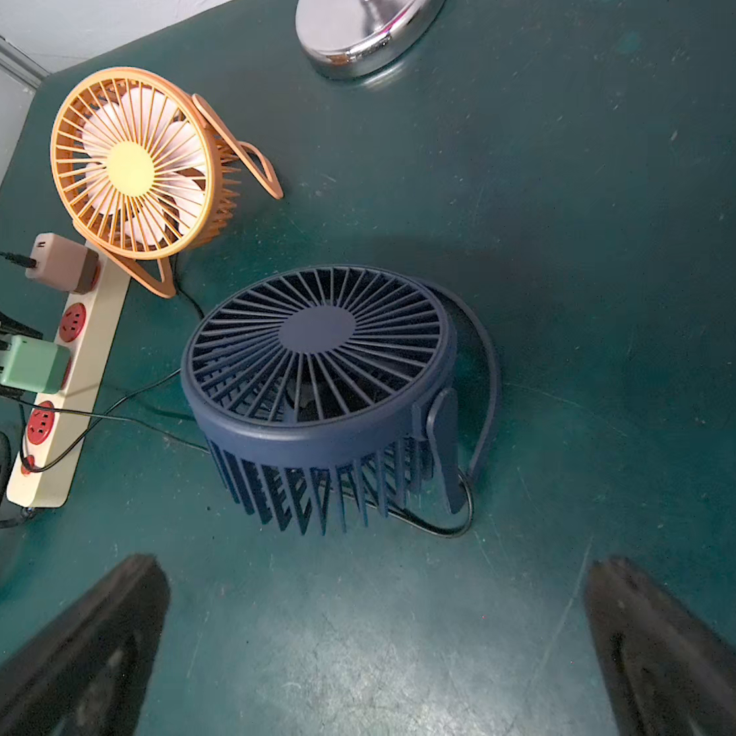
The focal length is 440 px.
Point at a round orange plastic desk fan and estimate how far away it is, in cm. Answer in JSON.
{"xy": [148, 154], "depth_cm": 34.6}
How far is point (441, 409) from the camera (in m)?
0.18
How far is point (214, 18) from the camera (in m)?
0.54
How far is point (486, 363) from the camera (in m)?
0.27
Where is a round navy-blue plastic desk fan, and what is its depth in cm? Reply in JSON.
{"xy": [319, 361], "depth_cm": 19.9}
